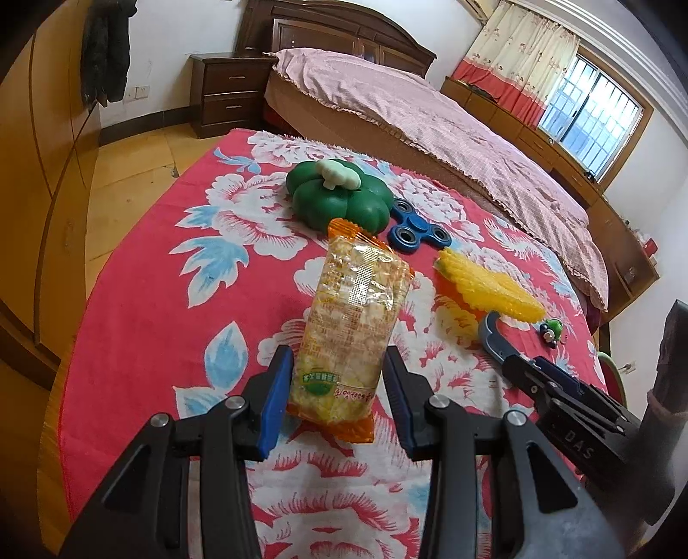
what's the real distance the cloth @ (151,310) to the green pumpkin @ (340,200)
Give it in centimeters. Number only.
14.8
What's the range from the camera to the snack pack @ (351,327), in centimeters? Number only.
11.4
How far from the surface at (334,423) is the snack pack @ (351,327), in centimeters? Number only.
4.4
What is the distance between the camera and the green pumpkin @ (340,200), in centimeters? Number only.
18.9
Can you estimate how far the surface at (164,378) is from the surface at (402,189), in centimeters? Number only.
28.8
For this photo, is the cloth @ (151,310) or the surface at (355,98) closer to the camera?
cloth @ (151,310)
